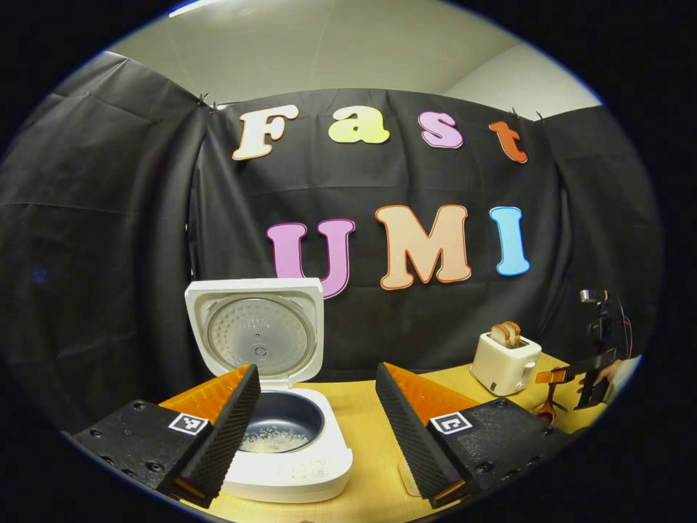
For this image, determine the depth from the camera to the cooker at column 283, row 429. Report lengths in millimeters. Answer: 339 mm
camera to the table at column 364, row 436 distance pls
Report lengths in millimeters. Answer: 369 mm
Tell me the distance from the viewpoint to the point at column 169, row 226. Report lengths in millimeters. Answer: 584 mm
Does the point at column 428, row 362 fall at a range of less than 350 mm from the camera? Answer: no
